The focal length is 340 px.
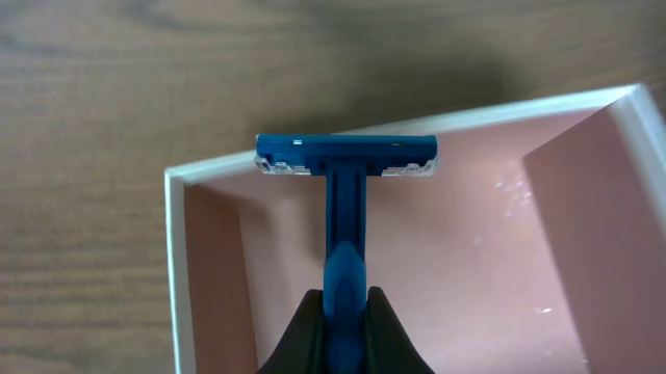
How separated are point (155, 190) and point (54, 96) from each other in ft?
0.363

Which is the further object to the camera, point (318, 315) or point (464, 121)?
point (464, 121)

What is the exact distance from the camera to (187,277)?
12.2 centimetres

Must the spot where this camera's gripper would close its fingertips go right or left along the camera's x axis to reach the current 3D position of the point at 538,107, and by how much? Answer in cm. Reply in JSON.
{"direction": "right", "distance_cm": 8.1}

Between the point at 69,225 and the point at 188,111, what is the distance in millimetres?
108

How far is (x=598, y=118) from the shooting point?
0.148 metres

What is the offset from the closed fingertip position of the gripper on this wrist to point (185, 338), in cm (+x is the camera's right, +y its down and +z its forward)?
(-5.1, 1.9, 2.1)

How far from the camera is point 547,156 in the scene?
0.190 meters

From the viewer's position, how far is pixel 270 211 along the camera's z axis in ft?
0.699

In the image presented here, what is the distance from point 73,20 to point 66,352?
23.9 cm

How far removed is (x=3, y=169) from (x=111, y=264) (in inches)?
4.24

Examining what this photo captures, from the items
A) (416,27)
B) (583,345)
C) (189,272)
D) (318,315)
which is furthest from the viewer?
(416,27)

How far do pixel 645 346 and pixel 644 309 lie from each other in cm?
1.7

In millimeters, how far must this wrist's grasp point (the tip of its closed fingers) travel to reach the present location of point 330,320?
22

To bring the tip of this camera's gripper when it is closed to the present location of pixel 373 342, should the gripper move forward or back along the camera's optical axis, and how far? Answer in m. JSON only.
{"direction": "back", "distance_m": 0.030}

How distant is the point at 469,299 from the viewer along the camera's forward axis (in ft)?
0.655

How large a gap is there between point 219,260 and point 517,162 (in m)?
0.188

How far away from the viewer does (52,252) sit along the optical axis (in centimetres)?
21.6

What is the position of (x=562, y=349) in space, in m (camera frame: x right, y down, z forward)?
(0.130, 0.093, 0.192)

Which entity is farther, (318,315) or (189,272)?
(189,272)

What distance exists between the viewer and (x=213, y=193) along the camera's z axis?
0.163 m

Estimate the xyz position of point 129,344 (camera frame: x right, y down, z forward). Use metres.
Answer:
(-0.125, 0.095, 0.202)

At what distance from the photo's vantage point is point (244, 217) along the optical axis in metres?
0.211

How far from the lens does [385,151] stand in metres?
0.083

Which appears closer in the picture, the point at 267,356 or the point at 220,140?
the point at 267,356

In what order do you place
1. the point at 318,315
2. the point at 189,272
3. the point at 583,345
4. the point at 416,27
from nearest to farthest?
the point at 318,315 → the point at 189,272 → the point at 583,345 → the point at 416,27

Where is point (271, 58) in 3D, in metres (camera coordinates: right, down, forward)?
(-0.047, -0.093, 0.244)
